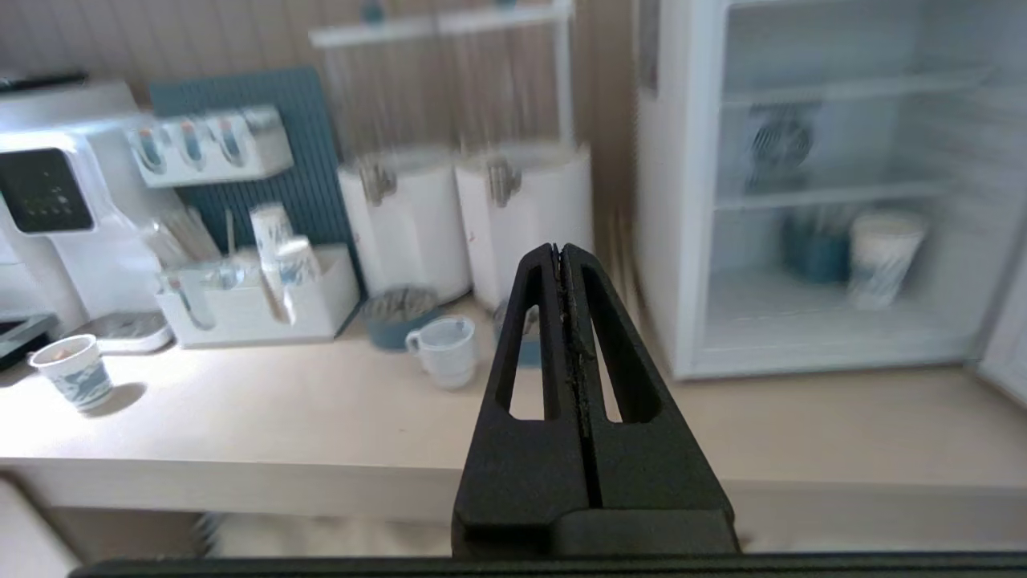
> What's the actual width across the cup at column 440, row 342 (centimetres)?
around 7.7 cm
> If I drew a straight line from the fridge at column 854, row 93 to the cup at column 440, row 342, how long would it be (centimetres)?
around 62.5 cm
